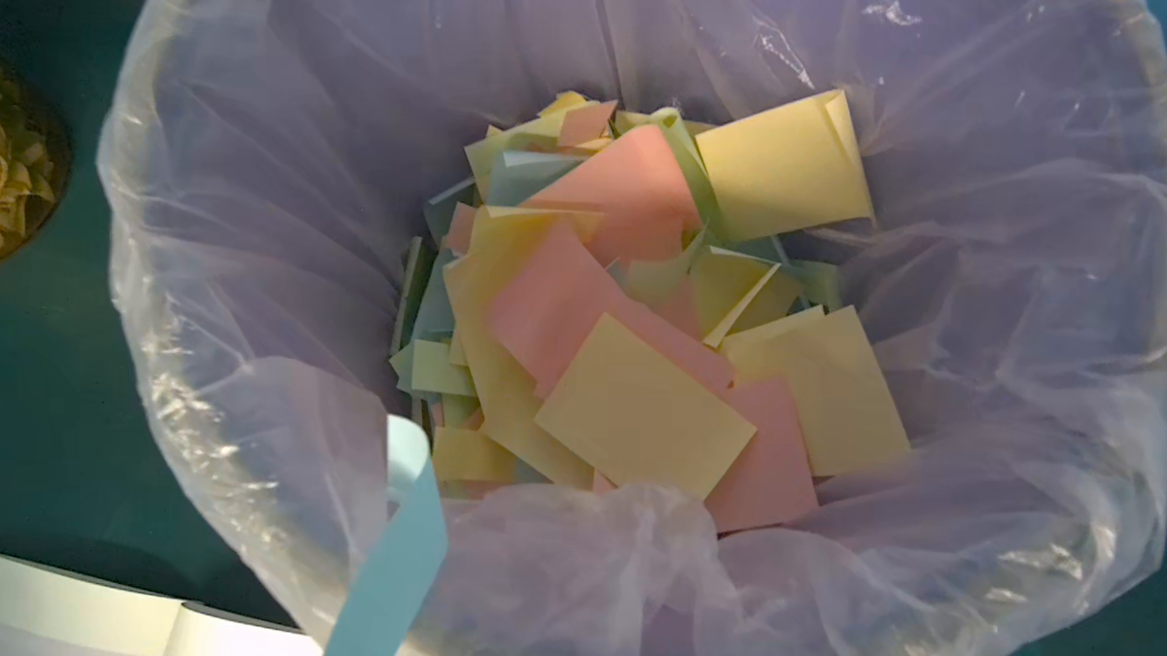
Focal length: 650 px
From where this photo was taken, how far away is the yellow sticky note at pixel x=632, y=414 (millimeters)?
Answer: Depth: 256 mm.
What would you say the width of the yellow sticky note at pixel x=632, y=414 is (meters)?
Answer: That'd be about 0.049 m.
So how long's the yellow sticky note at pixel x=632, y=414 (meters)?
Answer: Estimated 0.071 m.
